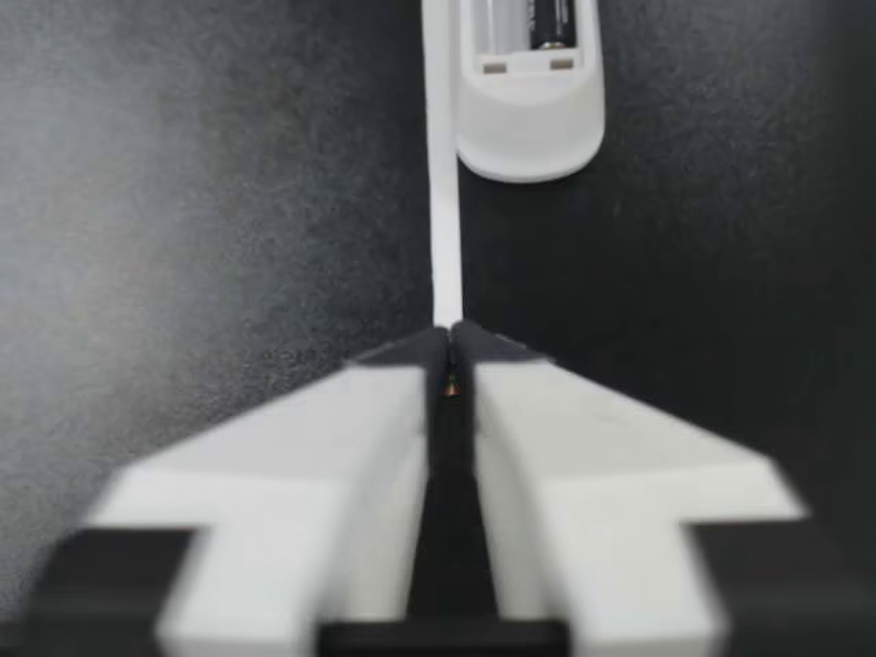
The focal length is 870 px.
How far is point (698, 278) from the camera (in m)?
0.276
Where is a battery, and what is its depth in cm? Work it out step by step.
Location: (549, 23)
Edges: (529, 24), (574, 24)
Apparent size = 574 − 529 = 45 px
Physical size ≈ 1.4 cm
Depth = focal length × physical size / apparent size = 870 × 1.4 / 45 = 27.1 cm
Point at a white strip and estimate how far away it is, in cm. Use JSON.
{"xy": [440, 37], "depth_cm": 28.0}
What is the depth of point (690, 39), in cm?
28.2
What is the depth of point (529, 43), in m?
0.263
